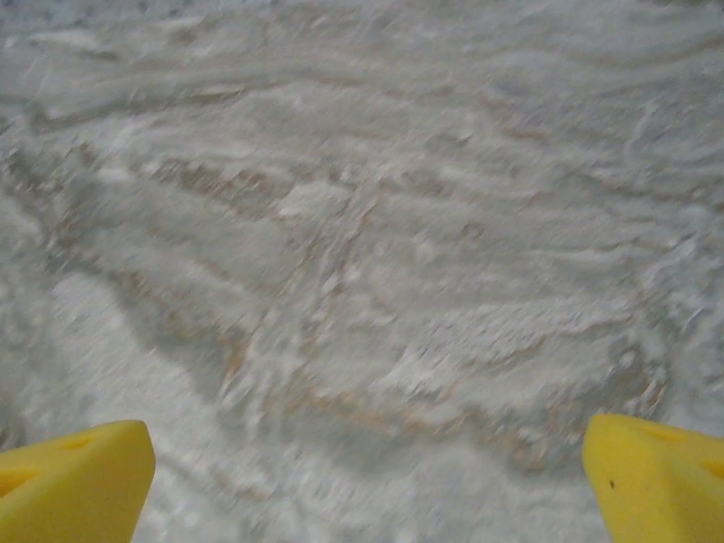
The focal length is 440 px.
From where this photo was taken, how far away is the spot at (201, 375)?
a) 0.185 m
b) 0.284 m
b
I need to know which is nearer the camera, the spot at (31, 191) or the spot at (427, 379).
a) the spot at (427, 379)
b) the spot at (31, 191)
a
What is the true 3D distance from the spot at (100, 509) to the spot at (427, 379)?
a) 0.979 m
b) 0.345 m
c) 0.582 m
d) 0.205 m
d
